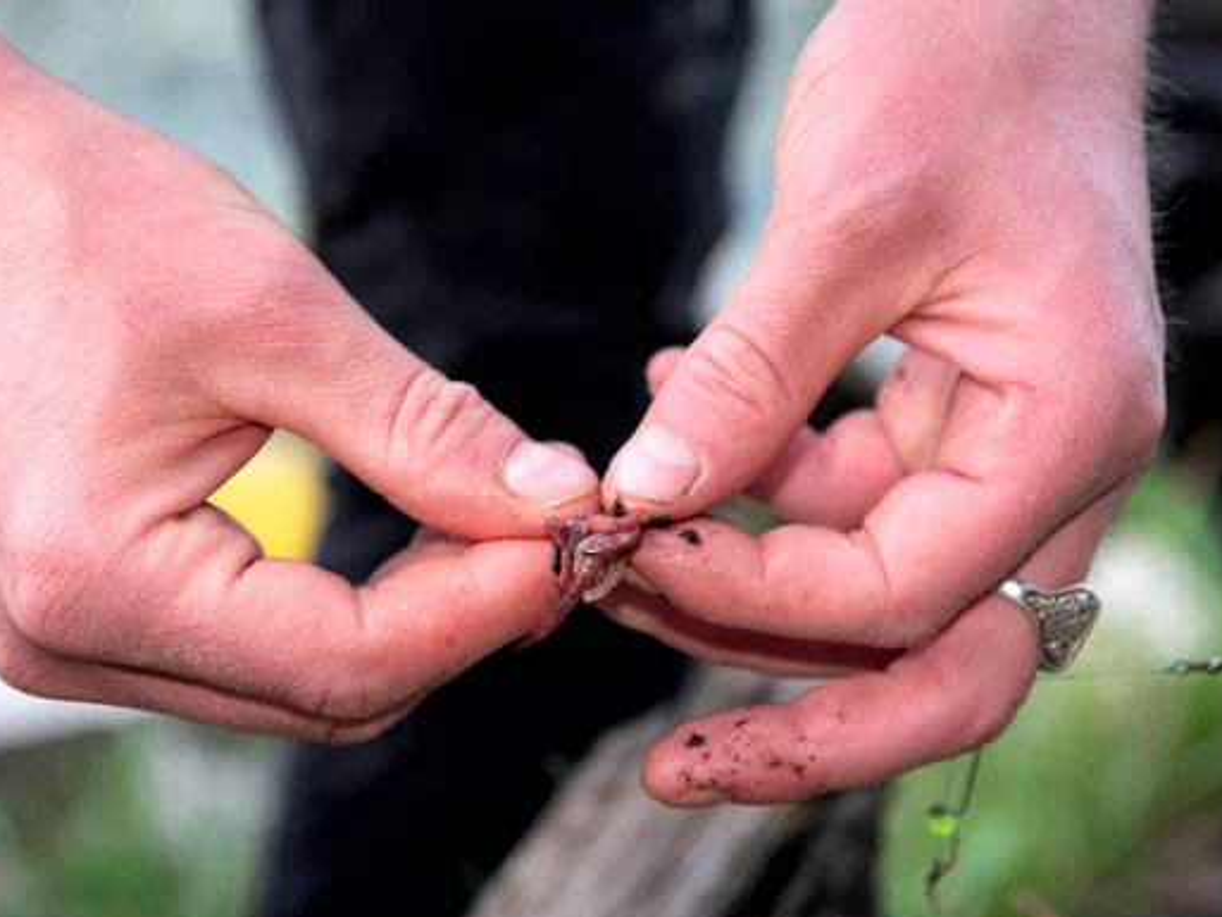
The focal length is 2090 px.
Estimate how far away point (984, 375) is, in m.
0.293
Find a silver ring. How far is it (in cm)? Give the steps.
Location: (1056, 618)
Endpoints: (1018, 579), (1082, 646)
Size in the image = sqrt((1082 - 1018)^2 + (646 - 579)^2) = 93 px
Actual size: about 1.4 cm
Depth = focal length * actual size / size in the image = 2090 * 1.4 / 93 = 31.5 cm
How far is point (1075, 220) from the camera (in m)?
0.291
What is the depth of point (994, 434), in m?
0.291
